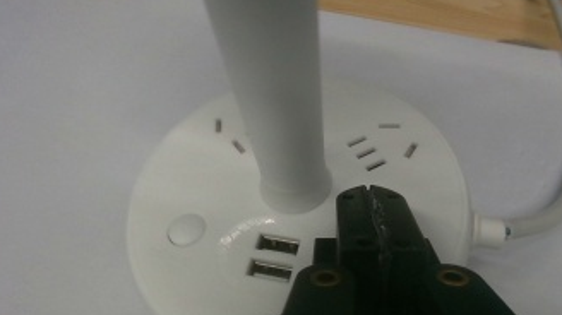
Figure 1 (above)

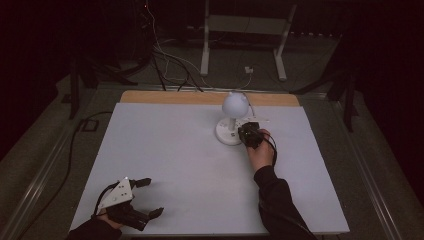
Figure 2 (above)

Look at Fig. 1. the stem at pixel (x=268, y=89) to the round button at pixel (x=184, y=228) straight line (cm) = 6
